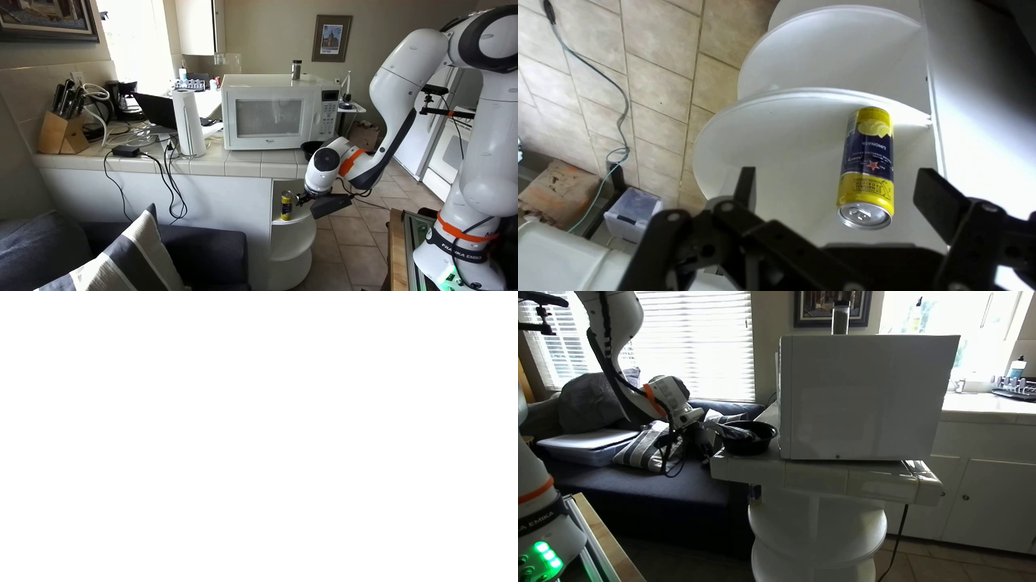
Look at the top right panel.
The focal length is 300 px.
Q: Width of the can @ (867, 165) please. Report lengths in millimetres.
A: It's about 54 mm across.
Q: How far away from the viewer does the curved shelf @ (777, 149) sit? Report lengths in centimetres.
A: The curved shelf @ (777, 149) sits about 48.7 cm away.
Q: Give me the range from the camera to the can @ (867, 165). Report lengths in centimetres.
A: Somewhere near 31.0 cm.
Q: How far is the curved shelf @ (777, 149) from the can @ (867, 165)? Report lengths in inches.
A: Approximately 7.9 in.
